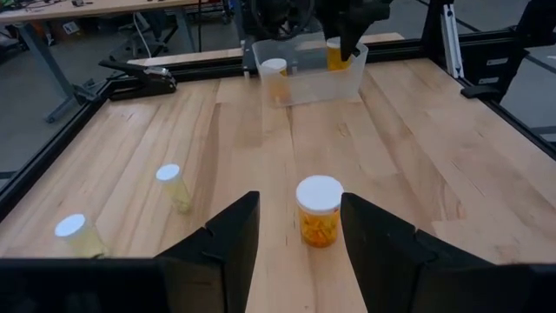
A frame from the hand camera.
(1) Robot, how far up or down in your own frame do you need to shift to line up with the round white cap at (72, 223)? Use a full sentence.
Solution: In the eye-in-hand camera, the up/down gap between the gripper's aim and the round white cap at (72, 223) is 9.3cm down.
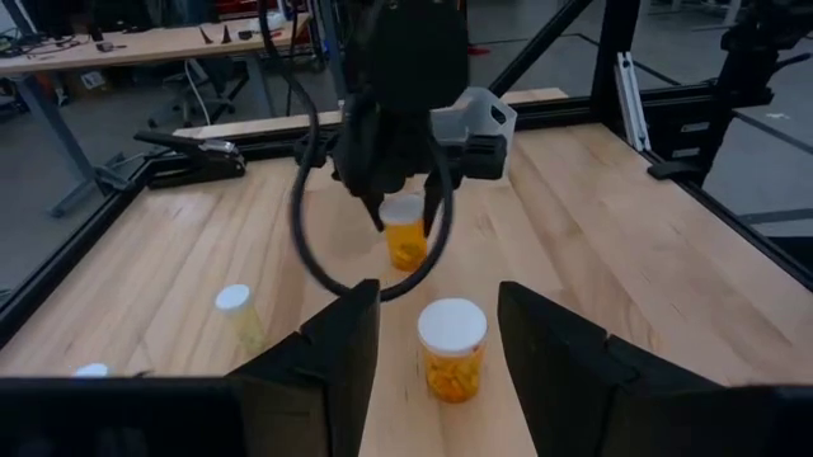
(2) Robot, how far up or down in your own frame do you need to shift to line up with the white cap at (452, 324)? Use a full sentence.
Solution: In the eye-in-hand camera, the up/down gap between the gripper's aim and the white cap at (452, 324) is 9.3cm down.
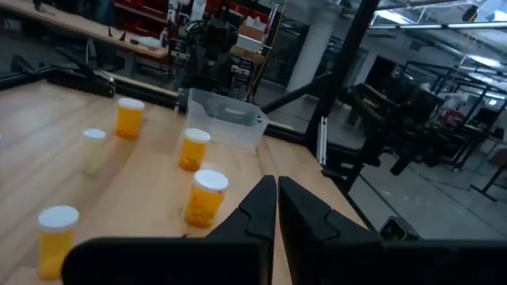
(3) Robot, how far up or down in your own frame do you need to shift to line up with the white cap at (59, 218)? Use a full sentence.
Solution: In the eye-in-hand camera, the up/down gap between the gripper's aim and the white cap at (59, 218) is 7.0cm down.
